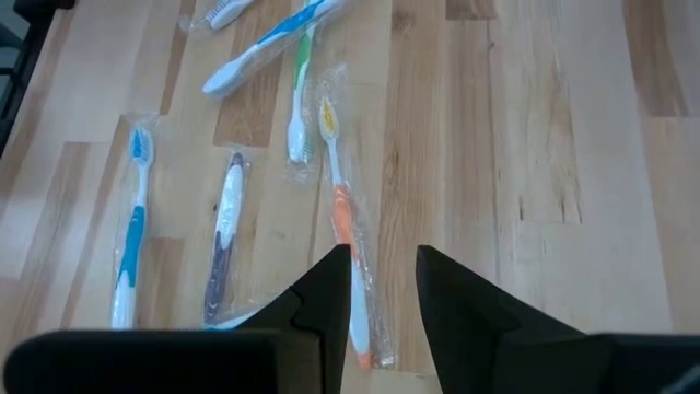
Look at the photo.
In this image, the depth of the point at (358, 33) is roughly 29.1 cm.
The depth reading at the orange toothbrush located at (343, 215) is 24.8 cm.
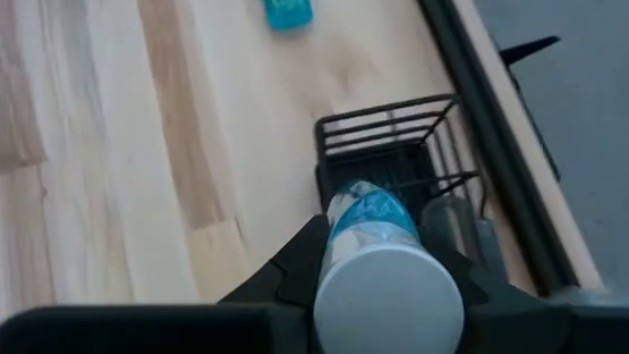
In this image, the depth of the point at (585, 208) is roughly 106.7 cm.
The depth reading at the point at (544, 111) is 113.5 cm.
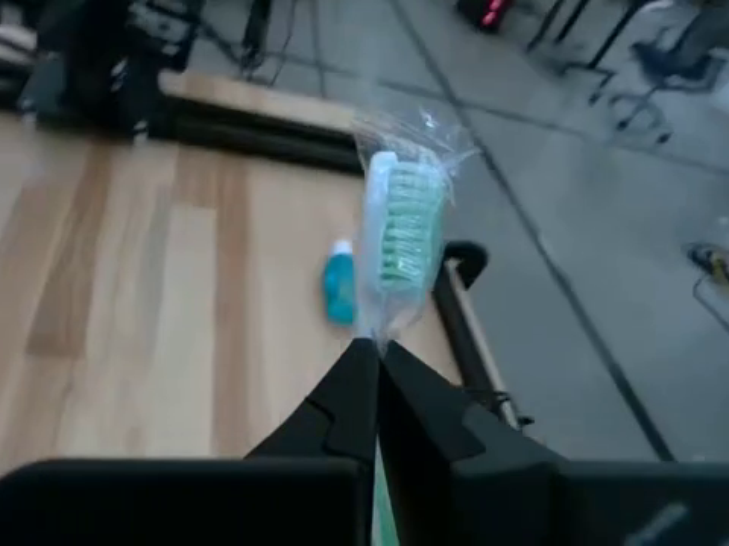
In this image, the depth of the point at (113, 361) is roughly 34.8 cm.
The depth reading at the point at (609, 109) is 417.6 cm.
